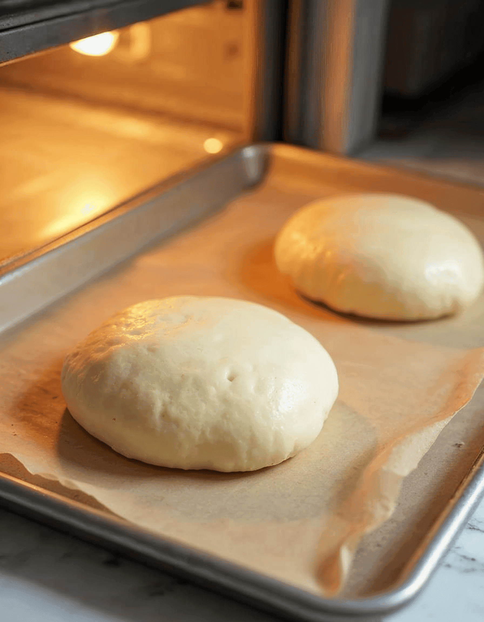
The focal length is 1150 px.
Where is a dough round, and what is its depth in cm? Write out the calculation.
Pixel: (201, 384)
Edges: (61, 378), (336, 391)
Size in pixels = sqrt((336 - 61)^2 + (391 - 378)^2) = 275 px
True size: about 17.1 cm
Depth = focal length * true size / size in pixels = 1150 * 17.1 / 275 = 71.5 cm
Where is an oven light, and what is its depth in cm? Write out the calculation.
Pixel: (96, 44)
Edges: (71, 49), (117, 40)
Size in pixels = sqrt((117 - 71)^2 + (49 - 40)^2) = 47 px
True size: about 4.0 cm
Depth = focal length * true size / size in pixels = 1150 * 4.0 / 47 = 97.9 cm
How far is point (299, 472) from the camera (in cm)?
70.2
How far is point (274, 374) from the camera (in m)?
0.719
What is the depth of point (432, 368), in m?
0.793
